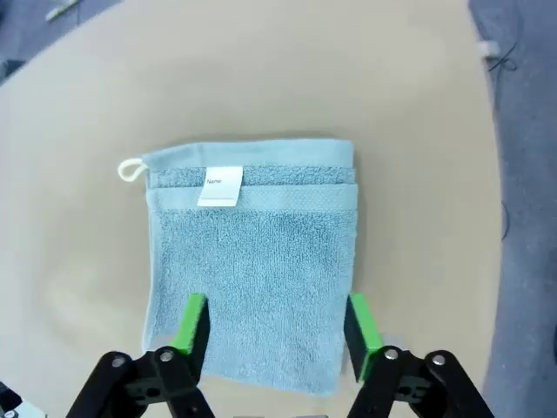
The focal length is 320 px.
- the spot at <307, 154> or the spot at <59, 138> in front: the spot at <307, 154>
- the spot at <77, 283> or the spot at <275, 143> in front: the spot at <275, 143>
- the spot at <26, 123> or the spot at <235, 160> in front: the spot at <235, 160>
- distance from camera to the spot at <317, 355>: 21 cm
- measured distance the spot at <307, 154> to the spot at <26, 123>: 40 cm
